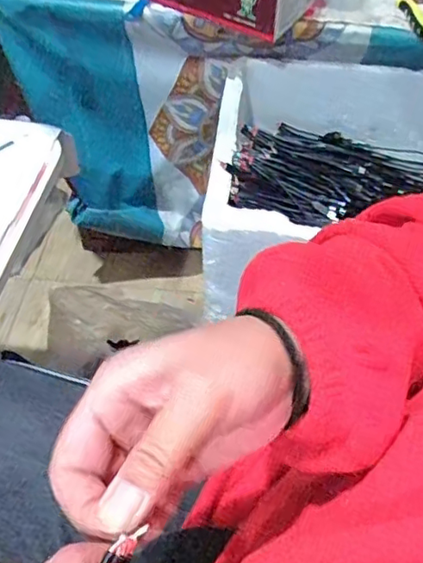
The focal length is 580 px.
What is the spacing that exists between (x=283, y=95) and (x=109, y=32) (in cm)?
25.1

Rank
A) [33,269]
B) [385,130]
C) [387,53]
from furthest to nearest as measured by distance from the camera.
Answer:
[33,269] → [385,130] → [387,53]

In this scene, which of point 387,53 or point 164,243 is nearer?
point 387,53

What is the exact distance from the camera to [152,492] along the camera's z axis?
0.713 ft

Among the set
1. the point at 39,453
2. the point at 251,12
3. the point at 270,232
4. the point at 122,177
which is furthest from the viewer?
the point at 122,177

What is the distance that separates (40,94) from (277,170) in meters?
0.408

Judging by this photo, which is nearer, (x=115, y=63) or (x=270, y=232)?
(x=270, y=232)

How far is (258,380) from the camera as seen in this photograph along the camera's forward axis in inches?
9.39

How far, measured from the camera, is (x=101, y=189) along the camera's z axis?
38.13 inches

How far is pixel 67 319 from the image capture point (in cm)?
66.0

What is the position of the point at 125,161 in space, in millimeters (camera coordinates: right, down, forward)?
(-140, -196, 948)

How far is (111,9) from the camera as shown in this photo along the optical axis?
0.730 meters

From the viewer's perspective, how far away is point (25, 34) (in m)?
0.773

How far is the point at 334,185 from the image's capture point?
63.8 cm

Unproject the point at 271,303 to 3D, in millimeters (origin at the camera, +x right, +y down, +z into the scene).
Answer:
(29, 11, 273)

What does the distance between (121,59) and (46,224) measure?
1.591ft

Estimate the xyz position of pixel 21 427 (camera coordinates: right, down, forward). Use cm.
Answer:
(-13.9, 10.7, 43.1)

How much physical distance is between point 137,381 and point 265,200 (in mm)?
442

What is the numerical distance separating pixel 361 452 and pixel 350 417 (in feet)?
0.058

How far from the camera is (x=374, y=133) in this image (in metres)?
0.856

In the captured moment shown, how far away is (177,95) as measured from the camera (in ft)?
2.815

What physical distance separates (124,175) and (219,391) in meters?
0.783

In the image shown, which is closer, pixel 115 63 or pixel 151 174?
pixel 115 63
